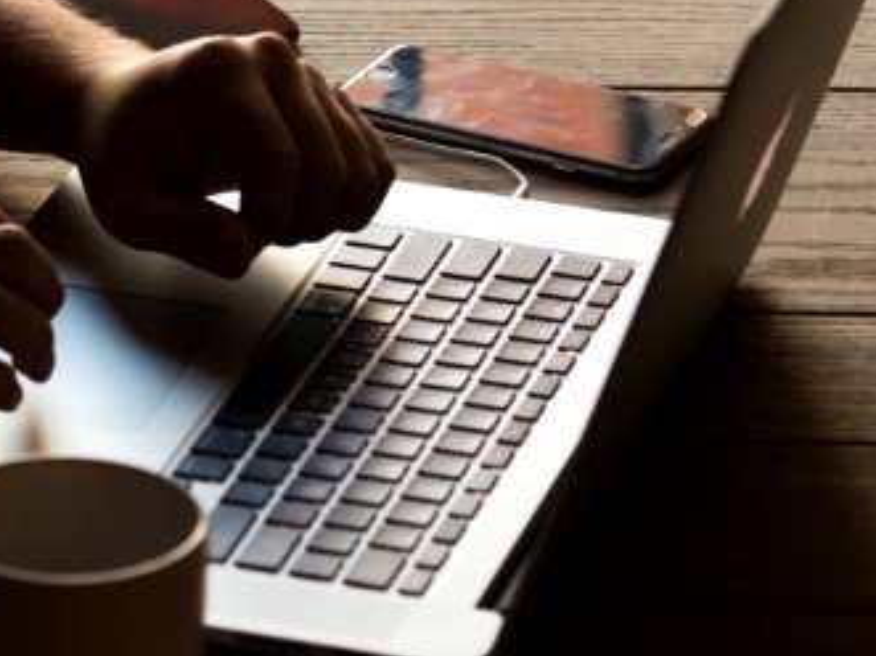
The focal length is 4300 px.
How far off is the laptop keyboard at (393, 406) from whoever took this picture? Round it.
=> 1.4 meters
